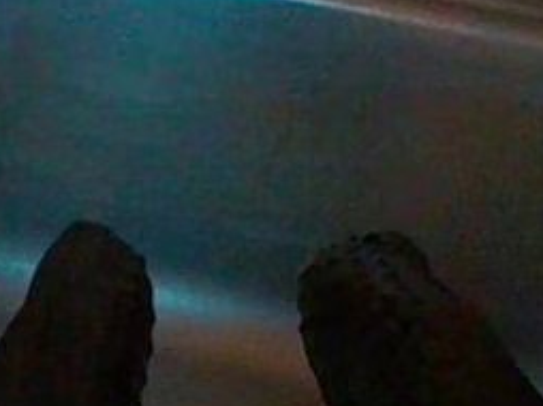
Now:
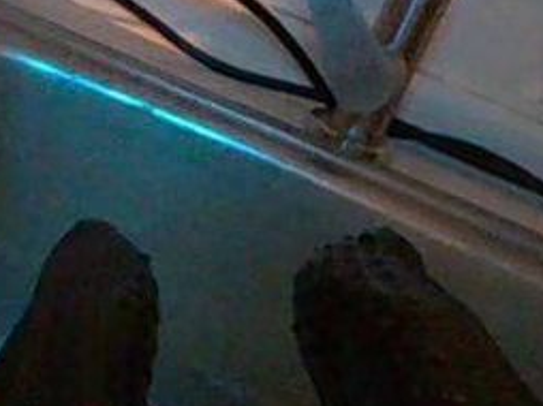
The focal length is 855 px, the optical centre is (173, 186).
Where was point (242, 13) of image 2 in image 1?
out of view
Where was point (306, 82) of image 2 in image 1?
out of view
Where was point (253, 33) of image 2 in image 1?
out of view
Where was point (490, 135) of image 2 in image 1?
out of view
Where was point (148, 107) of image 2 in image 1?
out of view
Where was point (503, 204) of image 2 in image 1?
out of view
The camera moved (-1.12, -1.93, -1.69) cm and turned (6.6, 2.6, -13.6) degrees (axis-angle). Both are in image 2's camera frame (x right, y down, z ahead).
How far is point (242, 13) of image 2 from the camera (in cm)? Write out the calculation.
Match in image 1: out of view, so can't triangulate
Estimated depth ≈ 43.8 cm
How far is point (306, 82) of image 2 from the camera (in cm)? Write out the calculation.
Match in image 1: out of view, so can't triangulate
Estimated depth ≈ 43.7 cm
